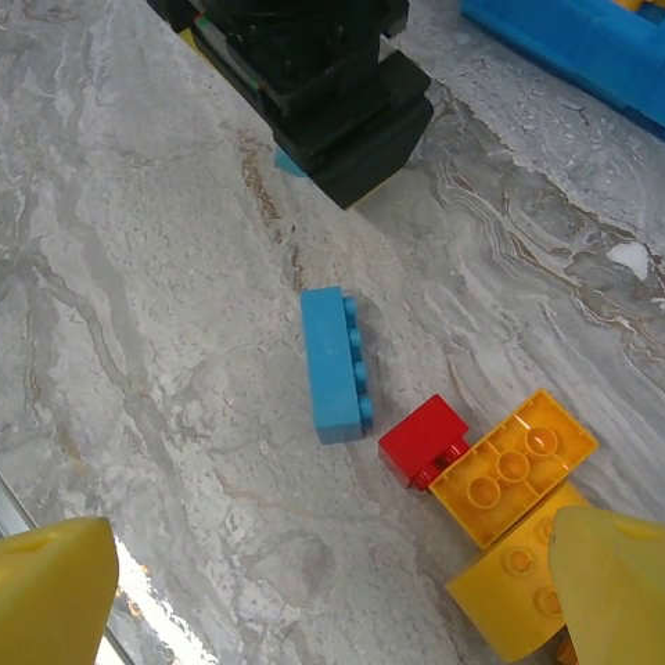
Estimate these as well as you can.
Operator: Give me a length estimate for the blue bar brick at (337,362). Report lengths in mm. Tell me briefly.
Robot: close to 68 mm
Operator: What's the as-the-crow-flies distance from the blue bar brick at (337,362) to the red brick at (421,441)? Report lengths in mm. Tell me briefly.
Robot: I'd say 48 mm.
Operator: Estimate how far from the lens the red brick at (421,441) is. Report lengths in mm. Tell me briefly.
Robot: The camera is 212 mm from the red brick at (421,441).
